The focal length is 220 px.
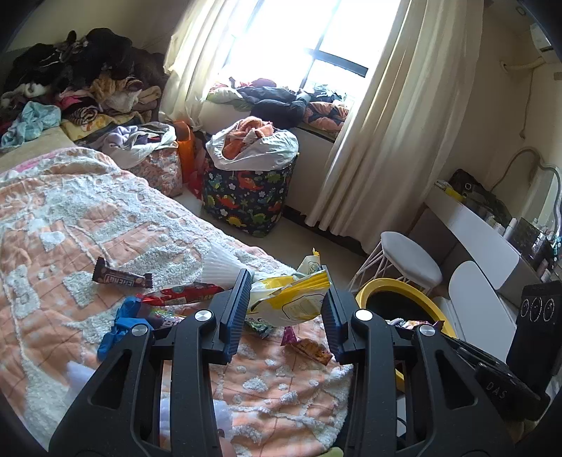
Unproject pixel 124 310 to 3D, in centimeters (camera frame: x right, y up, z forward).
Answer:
(-16.5, -9.1, 17.0)

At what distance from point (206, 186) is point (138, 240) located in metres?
0.984

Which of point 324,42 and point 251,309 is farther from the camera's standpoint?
point 324,42

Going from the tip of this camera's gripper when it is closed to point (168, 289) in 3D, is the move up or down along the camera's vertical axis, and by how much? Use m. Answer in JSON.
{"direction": "down", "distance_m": 0.041}

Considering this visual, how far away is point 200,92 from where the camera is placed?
128.7 centimetres

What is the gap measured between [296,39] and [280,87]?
0.883 metres

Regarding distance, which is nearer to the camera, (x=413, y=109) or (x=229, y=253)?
(x=229, y=253)

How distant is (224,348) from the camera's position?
0.214ft

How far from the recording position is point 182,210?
389 millimetres

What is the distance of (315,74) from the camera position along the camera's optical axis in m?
1.727

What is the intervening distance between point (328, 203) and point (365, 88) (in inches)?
29.10

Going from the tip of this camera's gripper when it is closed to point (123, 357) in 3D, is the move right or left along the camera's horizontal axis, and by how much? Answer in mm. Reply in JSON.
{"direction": "left", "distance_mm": 53}

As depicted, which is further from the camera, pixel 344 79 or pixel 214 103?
pixel 344 79

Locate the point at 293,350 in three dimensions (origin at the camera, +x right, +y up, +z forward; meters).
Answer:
(0.016, -0.156, 0.235)

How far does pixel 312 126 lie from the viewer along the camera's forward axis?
1293mm

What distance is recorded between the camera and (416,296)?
399 millimetres

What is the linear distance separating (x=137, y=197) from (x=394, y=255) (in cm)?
83.5

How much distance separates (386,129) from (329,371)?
4.000 ft

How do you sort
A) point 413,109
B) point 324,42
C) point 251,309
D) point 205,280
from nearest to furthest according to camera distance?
point 251,309, point 205,280, point 413,109, point 324,42

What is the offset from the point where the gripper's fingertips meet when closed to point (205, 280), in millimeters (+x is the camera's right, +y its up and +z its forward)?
(-93, -36, 122)

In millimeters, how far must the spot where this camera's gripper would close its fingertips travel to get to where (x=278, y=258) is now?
1074

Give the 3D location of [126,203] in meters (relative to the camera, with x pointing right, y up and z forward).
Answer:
(-0.288, 0.039, 0.331)

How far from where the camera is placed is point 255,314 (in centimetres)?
10.8

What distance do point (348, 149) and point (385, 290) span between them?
3.049ft

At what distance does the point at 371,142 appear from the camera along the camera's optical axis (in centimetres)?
109.3

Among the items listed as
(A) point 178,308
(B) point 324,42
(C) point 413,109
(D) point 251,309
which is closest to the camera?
(D) point 251,309

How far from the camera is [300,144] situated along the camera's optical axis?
133.3cm
